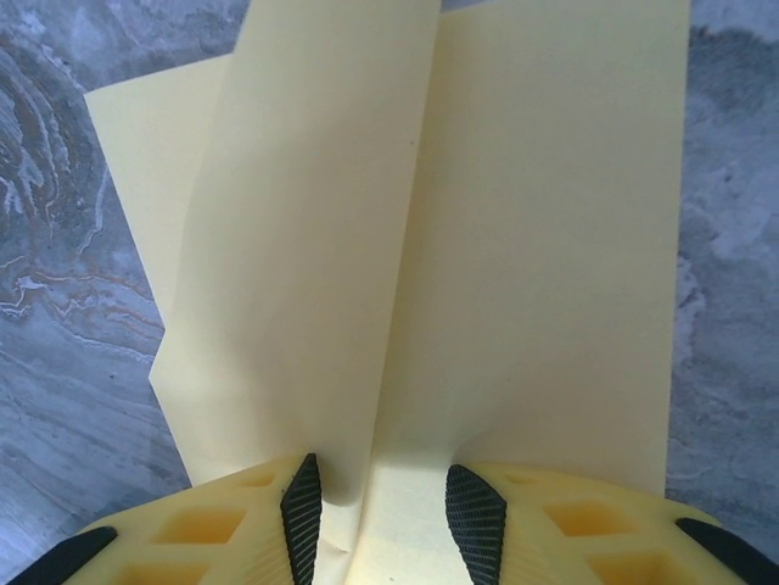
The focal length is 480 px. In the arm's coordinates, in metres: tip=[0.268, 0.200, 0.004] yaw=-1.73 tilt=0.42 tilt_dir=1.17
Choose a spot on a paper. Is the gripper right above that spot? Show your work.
Paper: at (528, 356)
Where the gripper would land: (400, 466)
Error right in the picture ≈ 0.023 m
Error up in the picture ≈ 0.029 m
Picture right, in the arm's axes = (cos(yaw), sin(yaw)) = (cos(-1.73), sin(-1.73)) = (-0.159, -0.987)
Picture up, in the arm's axes = (-sin(yaw), cos(yaw)) = (0.987, -0.159)
Move = error right × picture right + error up × picture up = 0.023 × (-0.159, -0.987) + 0.029 × (0.987, -0.159) = (0.025, -0.027) m
Goal = tip + move = (0.268, 0.200) + (0.025, -0.027) = (0.293, 0.173) m
Distance to move = √(0.025² + (-0.027)²) = 0.037 m
Lined up (within 0.02 m)? 0.037 ≥ 0.02, so no
